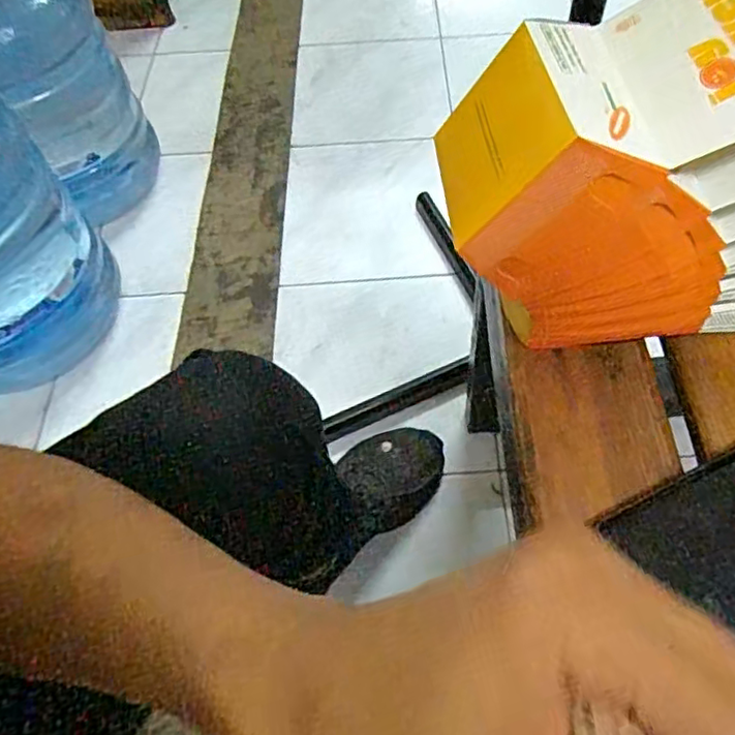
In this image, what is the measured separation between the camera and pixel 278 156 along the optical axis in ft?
3.727

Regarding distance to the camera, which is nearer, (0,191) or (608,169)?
(608,169)

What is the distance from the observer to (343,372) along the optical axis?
2.940 ft

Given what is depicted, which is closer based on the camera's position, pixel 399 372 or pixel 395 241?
pixel 399 372

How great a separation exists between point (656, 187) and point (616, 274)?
56 mm

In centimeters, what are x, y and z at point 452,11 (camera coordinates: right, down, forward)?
(22.0, -92.8, 150.6)

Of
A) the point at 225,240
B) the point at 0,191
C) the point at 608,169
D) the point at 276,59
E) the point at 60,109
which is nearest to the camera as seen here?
the point at 608,169

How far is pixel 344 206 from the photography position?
1.078 m

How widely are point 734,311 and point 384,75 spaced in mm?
1086

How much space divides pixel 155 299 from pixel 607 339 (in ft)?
2.550

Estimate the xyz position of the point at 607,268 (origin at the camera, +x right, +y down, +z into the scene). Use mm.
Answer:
(122, -50, 308)

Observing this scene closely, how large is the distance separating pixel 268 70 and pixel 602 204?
1137 mm

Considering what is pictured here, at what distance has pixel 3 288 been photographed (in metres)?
0.764

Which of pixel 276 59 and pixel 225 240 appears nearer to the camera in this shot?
pixel 225 240

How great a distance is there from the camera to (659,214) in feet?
0.912

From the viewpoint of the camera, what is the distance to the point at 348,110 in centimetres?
119.3

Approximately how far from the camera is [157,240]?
1.051 m

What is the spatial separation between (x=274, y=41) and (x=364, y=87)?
0.760 feet

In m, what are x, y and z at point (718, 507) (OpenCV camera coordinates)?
(0.188, 0.073, 0.342)

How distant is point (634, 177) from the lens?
0.263m

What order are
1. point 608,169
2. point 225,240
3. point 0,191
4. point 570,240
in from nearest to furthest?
point 608,169, point 570,240, point 0,191, point 225,240

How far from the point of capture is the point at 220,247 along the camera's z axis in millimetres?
1041

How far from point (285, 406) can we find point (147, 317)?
2.100 ft
